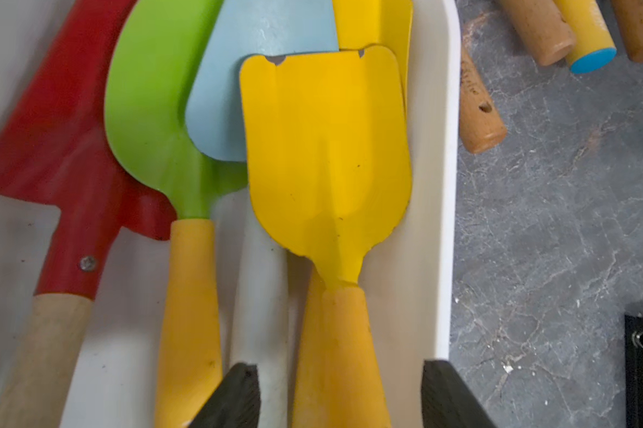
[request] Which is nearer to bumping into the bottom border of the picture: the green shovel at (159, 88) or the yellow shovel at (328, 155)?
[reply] the yellow shovel
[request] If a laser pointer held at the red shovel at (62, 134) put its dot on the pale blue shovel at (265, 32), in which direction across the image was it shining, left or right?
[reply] right
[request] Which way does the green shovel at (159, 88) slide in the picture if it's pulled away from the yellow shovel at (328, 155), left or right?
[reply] left
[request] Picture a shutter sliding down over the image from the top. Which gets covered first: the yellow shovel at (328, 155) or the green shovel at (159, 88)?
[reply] the green shovel
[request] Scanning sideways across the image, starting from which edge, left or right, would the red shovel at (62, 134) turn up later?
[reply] right
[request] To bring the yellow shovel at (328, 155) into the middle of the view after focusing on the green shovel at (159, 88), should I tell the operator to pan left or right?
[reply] right
